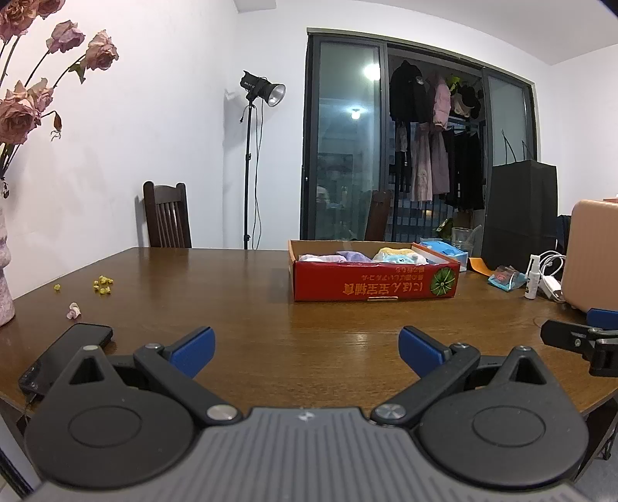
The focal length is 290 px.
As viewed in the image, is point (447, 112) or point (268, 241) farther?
point (447, 112)

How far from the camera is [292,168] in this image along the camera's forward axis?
2030 mm

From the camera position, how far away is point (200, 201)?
1.596m

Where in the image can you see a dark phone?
(66, 357)

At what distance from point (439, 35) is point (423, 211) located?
2382 millimetres

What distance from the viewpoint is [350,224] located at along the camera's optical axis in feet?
7.648

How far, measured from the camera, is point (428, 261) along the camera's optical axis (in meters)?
0.628

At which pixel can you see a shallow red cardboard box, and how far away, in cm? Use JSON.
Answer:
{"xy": [372, 275], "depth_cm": 48.9}

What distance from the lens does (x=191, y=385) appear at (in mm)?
71

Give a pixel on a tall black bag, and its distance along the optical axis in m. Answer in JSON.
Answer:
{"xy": [519, 211], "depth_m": 0.617}

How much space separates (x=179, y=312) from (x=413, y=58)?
2.855 metres

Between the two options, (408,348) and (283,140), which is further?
(283,140)

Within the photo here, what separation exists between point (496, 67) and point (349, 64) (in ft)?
4.783

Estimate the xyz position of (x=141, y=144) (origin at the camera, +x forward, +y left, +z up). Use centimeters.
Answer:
(87.3, 60.9, 41.9)

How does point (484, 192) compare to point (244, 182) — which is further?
point (484, 192)

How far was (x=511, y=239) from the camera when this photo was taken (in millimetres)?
652

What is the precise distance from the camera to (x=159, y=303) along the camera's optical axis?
1.468ft

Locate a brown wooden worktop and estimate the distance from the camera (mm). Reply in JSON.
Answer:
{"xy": [238, 309], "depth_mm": 445}

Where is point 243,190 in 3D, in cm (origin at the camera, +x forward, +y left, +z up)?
(204.2, 47.5, 50.2)

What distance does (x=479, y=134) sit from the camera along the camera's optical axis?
2980 mm

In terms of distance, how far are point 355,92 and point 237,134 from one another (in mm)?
999
